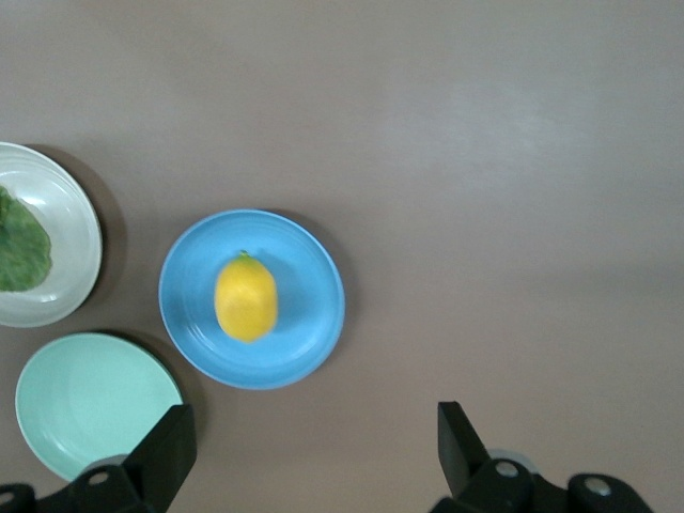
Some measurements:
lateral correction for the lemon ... left 8 centimetres
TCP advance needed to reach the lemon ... 23 centimetres
